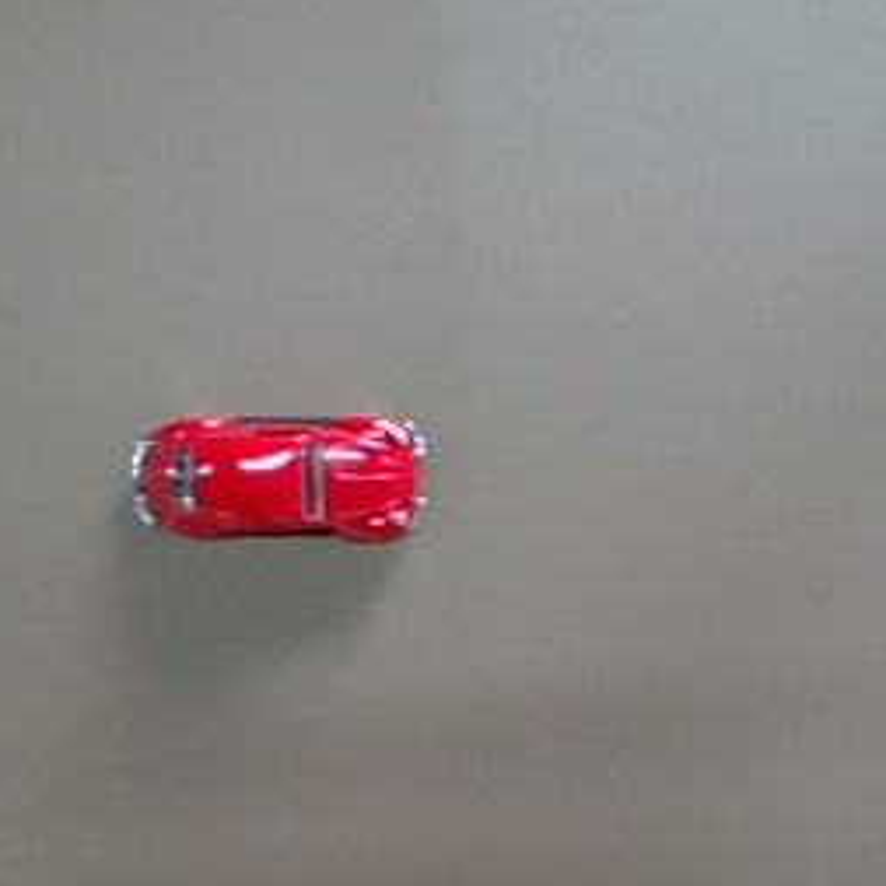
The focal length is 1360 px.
Tell me if the toy at (211, 474) would slide into a 0.1 m opening without touching the sides.

Yes.

Work out how long the toy at (211, 474) is. Round it.

Roughly 0.11 m.

The toy at (211, 474) — depth? Round it.

Roughly 0.50 m.

